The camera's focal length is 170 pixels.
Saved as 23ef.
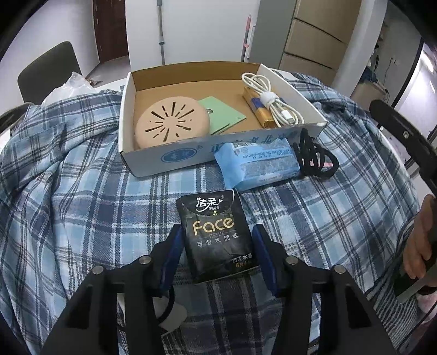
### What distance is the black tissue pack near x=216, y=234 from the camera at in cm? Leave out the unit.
10.9

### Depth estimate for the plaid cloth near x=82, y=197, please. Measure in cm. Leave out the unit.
12.2

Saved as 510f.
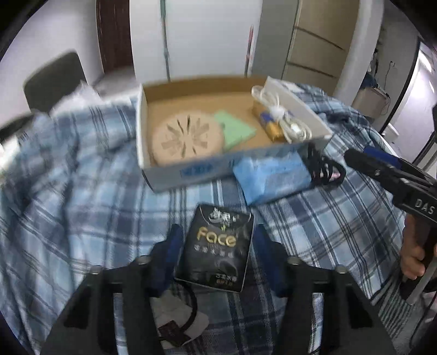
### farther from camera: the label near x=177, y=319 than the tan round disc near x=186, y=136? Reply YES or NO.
NO

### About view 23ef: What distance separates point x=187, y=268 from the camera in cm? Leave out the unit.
11.6

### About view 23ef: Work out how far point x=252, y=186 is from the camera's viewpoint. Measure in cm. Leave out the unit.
14.1

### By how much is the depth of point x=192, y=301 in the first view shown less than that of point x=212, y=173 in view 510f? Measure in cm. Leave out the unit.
6.0

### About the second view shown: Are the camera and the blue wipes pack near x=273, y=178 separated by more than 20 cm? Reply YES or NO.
NO

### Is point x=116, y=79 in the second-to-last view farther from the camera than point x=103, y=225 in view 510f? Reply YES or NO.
YES

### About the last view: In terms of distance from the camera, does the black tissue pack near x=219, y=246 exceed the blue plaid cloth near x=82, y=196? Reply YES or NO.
NO

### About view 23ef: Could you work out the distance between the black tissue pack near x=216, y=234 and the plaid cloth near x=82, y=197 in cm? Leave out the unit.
13.2

